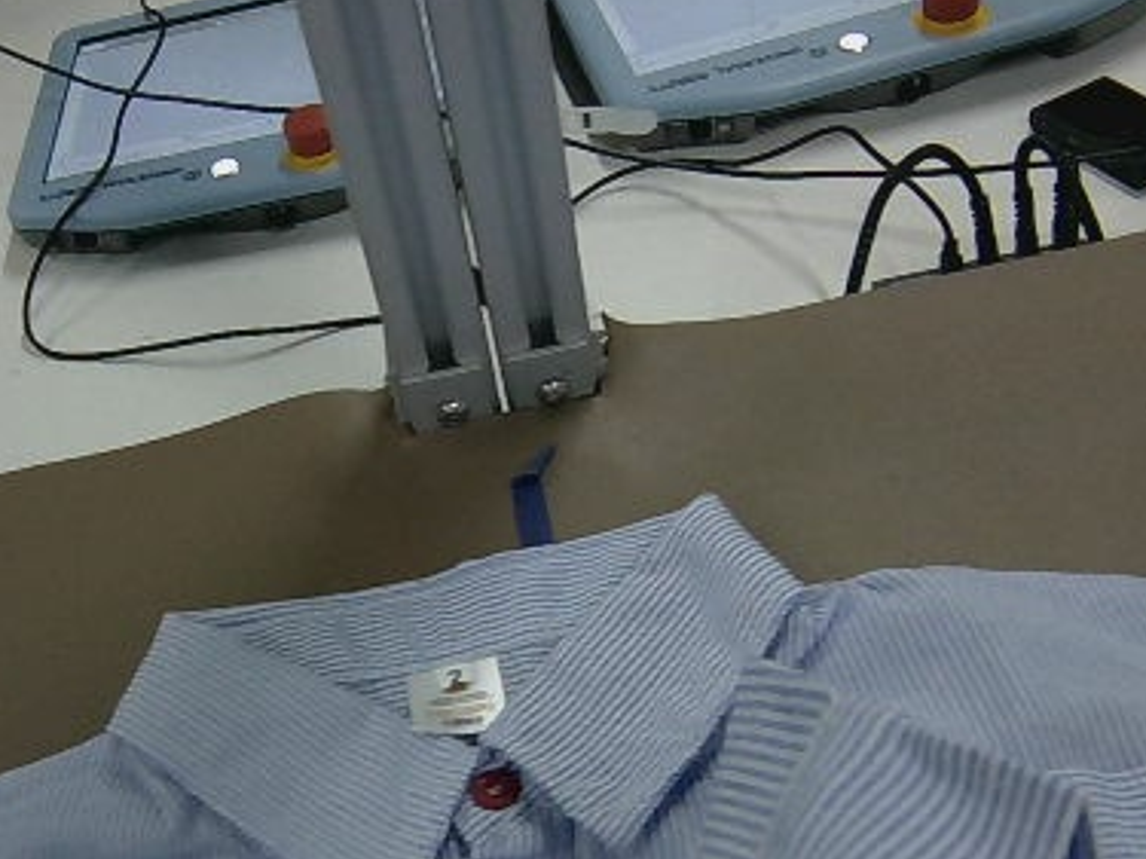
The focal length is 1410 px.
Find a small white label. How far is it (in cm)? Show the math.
Pixel: (450, 698)
Endpoints: (411, 706), (502, 693)
Size in the image = sqrt((502 - 411)**2 + (706 - 693)**2) = 92 px
Actual size ~ 2.5 cm
Depth = focal length * actual size / size in the image = 1410 * 2.5 / 92 = 38.3 cm
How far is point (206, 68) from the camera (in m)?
0.82
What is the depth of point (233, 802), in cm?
36.7
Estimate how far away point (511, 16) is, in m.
0.36
